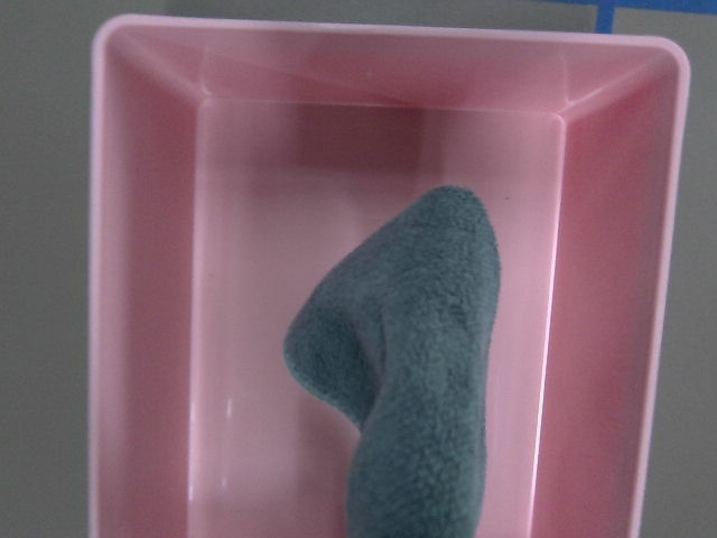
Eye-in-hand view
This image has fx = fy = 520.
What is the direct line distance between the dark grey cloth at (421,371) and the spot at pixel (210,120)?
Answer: 23.9cm
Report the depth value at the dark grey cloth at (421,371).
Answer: 13.0cm
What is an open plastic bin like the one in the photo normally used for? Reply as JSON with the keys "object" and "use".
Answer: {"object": "plastic bin", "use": "holding and storing items"}
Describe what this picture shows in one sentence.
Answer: A fuzzy grey-teal piece of fabric lies inside a pink rectangular plastic tray on a grey surface.
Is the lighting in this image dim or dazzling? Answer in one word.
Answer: Dim
